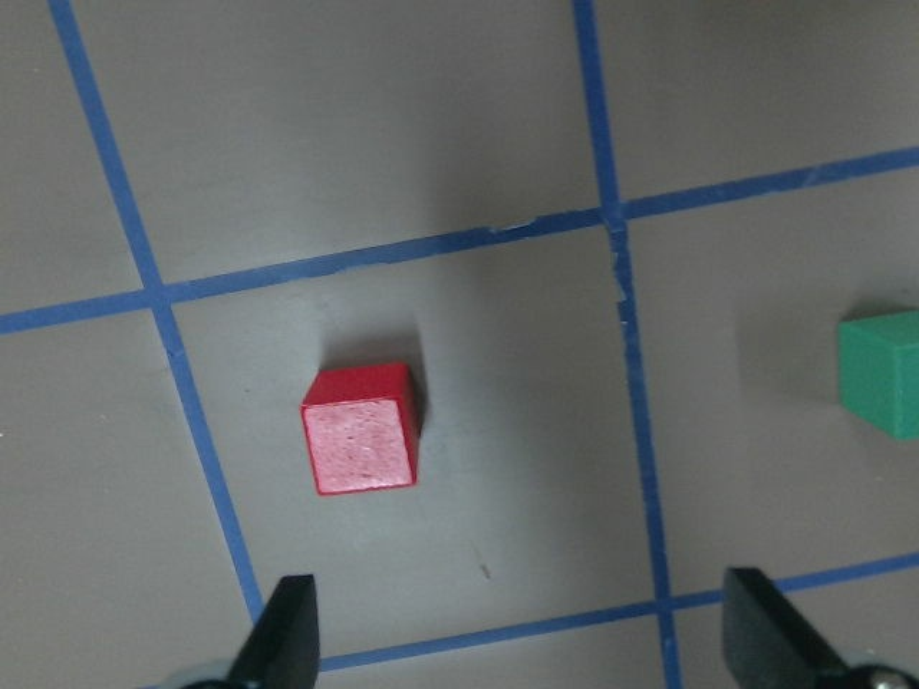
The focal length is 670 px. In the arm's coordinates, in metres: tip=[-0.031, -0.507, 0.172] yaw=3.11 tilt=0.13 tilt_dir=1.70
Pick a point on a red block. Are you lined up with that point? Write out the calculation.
Red block: pixel (359, 412)
Going straight down, the gripper lands at: (480, 364)
Gap right in the image: about -0.059 m
Gap up in the image: about -0.008 m
Image right, in the arm's axes = (cos(yaw), sin(yaw)) = (cos(3.11), sin(3.11)) = (-1.000, 0.032)
Image up, in the arm's axes = (-sin(yaw), cos(yaw)) = (-0.032, -1.000)
Move = gap right * image right + gap up * image up = -0.059 * (-1.000, 0.032) + (-0.008) * (-0.032, -1.000) = (0.059, 0.006) m
Goal = tip + move = (-0.031, -0.507) + (0.059, 0.006) = (0.028, -0.501) m
Length of the move = sqrt(0.059^2 + 0.006^2) = 0.059 m
Lined up (within 0.02 m)? 0.059 >= 0.02, so no
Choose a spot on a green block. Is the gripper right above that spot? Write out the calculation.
Green block: pixel (879, 348)
Going straight down, the gripper lands at: (480, 364)
Gap right in the image: about 0.198 m
Gap up in the image: about 0.010 m
Image right, in the arm's axes = (cos(yaw), sin(yaw)) = (cos(3.11), sin(3.11)) = (-1.000, 0.032)
Image up, in the arm's axes = (-sin(yaw), cos(yaw)) = (-0.032, -1.000)
Move = gap right * image right + gap up * image up = 0.198 * (-1.000, 0.032) + 0.010 * (-0.032, -1.000) = (-0.198, -0.004) m
Goal = tip + move = (-0.031, -0.507) + (-0.198, -0.004) = (-0.229, -0.511) m
Length of the move = sqrt((-0.198)^2 + (-0.004)^2) = 0.198 m
Lined up (within 0.02 m)? 0.198 >= 0.02, so no
